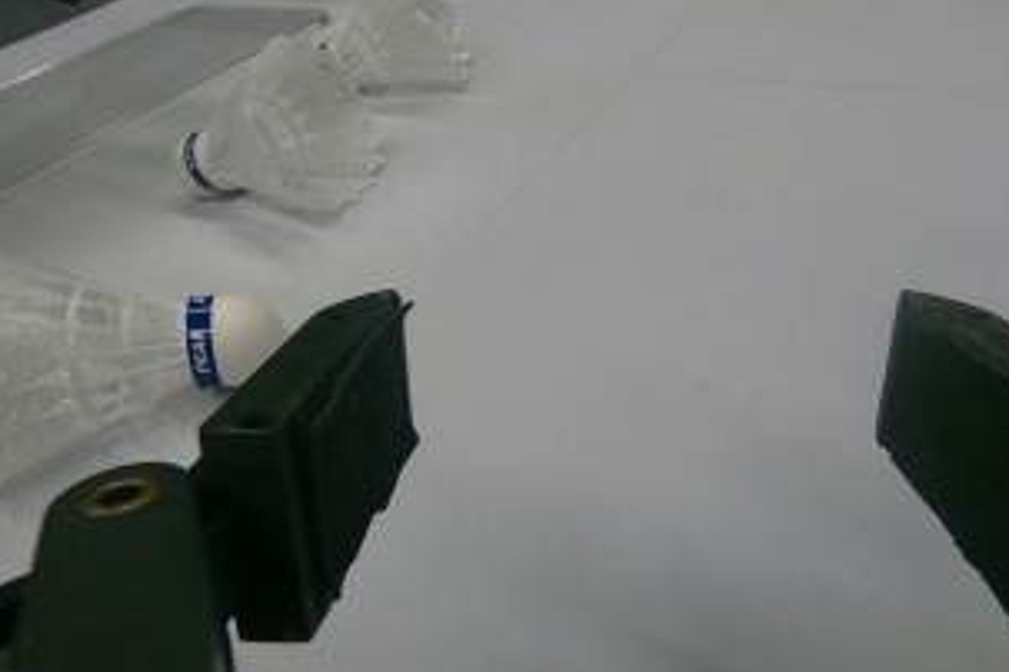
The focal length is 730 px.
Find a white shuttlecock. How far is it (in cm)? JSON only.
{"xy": [288, 148], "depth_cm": 27.4}
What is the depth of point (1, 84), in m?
0.449
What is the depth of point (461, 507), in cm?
16.1
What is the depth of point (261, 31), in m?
0.458
